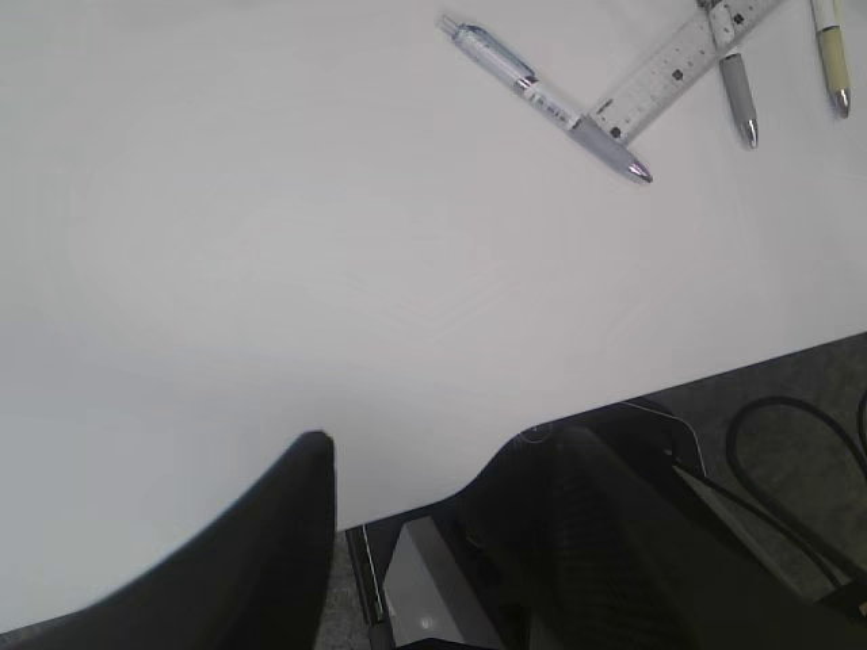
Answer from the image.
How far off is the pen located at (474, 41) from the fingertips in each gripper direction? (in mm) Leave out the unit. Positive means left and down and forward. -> (-18, -75, +296)
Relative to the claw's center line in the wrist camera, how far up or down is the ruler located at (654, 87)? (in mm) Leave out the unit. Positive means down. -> -50
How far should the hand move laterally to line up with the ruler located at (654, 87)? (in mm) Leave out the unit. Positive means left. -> -124
